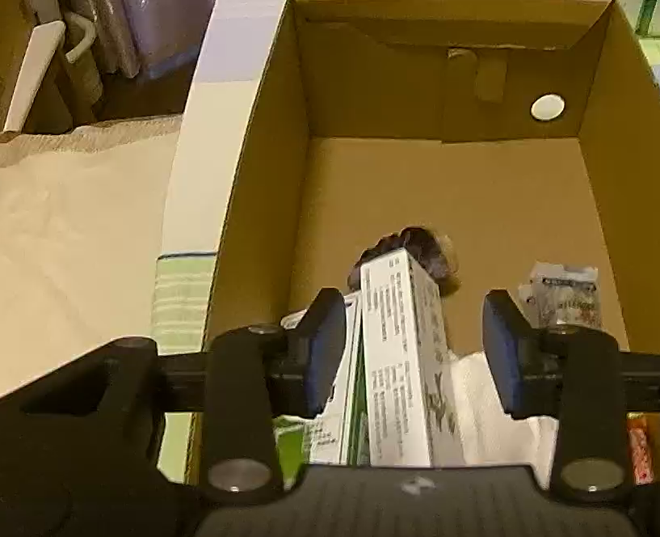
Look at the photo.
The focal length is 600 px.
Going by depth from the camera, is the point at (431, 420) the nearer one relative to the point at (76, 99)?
Yes.
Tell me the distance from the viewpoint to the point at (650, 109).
The camera is 28.7 cm from the point at (650, 109).
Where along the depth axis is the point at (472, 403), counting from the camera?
Around 28.6 cm.
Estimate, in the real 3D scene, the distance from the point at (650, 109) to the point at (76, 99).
approx 139.3 cm
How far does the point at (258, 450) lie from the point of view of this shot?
Roughly 7.3 cm from the viewpoint.
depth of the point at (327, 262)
Roughly 39.2 cm from the viewpoint.
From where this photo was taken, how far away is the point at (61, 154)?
It's about 86.1 cm away.
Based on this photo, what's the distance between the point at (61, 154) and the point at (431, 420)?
About 79.6 cm.
